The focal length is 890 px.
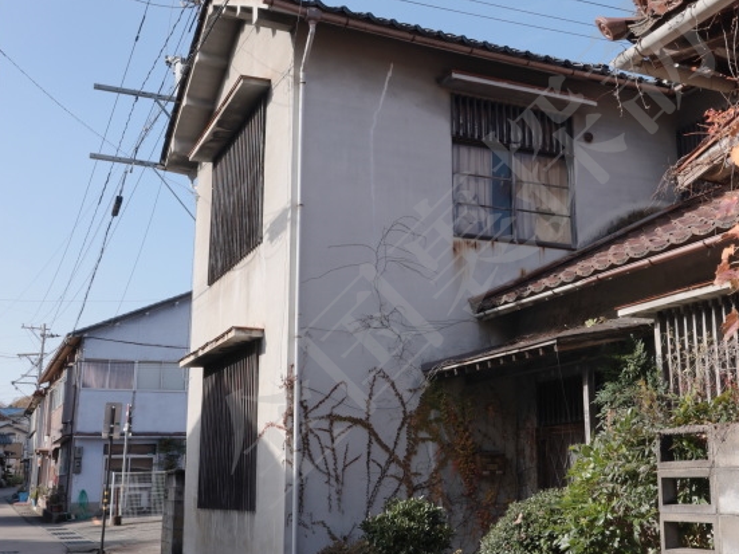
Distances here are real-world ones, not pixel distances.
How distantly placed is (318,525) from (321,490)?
0.42 meters

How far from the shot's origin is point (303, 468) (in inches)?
444

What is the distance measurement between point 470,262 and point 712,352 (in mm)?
5930

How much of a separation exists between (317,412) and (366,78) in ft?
15.4

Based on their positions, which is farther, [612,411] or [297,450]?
[297,450]

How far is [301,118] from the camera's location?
1194cm

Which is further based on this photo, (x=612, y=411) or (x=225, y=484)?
(x=225, y=484)

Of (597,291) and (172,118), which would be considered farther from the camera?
(172,118)

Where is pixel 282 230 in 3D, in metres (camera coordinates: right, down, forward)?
(-1.14, -0.63, 12.12)

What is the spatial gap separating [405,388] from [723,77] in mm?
7531

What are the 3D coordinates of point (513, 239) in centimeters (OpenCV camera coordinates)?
(210, -55, 1283)

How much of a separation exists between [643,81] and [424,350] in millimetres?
5099

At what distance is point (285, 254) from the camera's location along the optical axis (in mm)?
11930

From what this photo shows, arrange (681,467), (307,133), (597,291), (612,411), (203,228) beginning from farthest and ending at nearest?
(203,228) > (307,133) > (597,291) > (612,411) > (681,467)

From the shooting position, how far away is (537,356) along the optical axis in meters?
9.78

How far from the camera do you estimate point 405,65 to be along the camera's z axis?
505 inches

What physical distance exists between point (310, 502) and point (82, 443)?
29.5 m

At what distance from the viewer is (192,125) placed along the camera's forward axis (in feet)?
55.7

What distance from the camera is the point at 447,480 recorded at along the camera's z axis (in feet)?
38.3

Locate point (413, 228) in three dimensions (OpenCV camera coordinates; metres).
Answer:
(0.63, -0.67, 12.35)

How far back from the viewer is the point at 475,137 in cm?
1304

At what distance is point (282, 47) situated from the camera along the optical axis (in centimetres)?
1276

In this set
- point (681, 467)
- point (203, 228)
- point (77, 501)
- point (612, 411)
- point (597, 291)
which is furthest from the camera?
point (77, 501)
